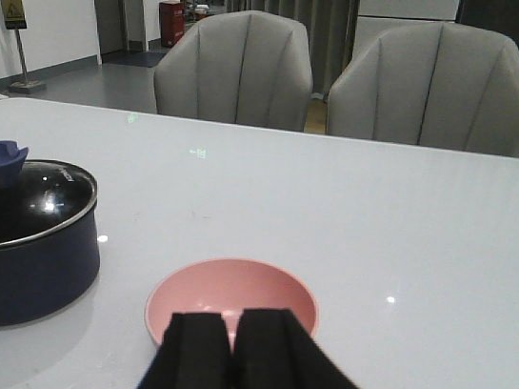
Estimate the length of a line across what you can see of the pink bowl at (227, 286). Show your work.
Actual span ≈ 13.5 cm
Edges: (148, 301), (315, 301)
Apparent span = 315 − 148 = 167 px
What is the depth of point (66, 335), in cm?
42.3
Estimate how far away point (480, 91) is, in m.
1.175
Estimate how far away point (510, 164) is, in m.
0.791
